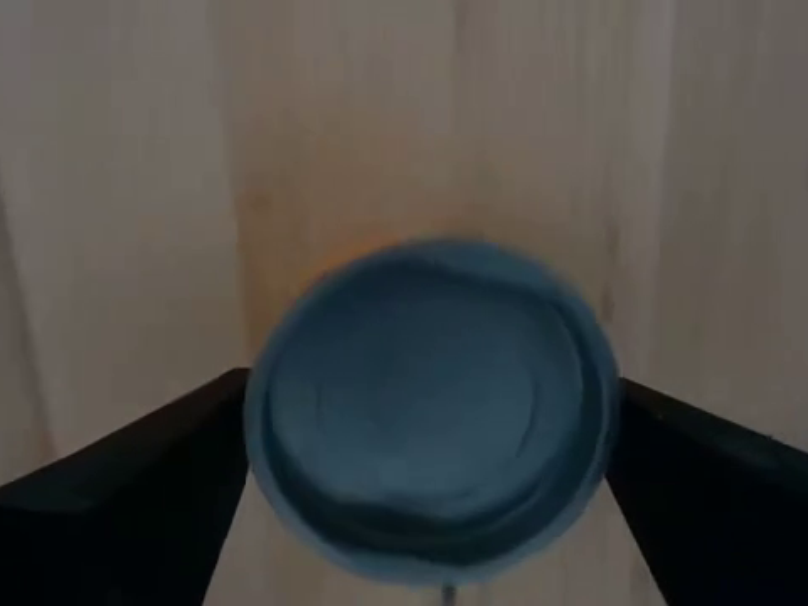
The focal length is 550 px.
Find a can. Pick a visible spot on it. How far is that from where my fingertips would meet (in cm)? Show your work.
Where the fingertips would meet: at (434, 404), depth ≈ 11.0 cm
Can: at (430, 409), depth ≈ 9.5 cm
Ahead = object depth − fingertip depth = 9.5 − 11.0 = -1.5 cm
Right of the fingertips ≈ -0.2 cm
Down from the fingertips ≈ -0.2 cm
Straight-line distance = √(ahead² + right² + down²) = √((-1.5)² + (-0.2)² + (-0.2)²) = 1.5 cm
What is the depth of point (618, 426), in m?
0.095
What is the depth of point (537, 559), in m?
0.142
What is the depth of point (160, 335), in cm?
11.9
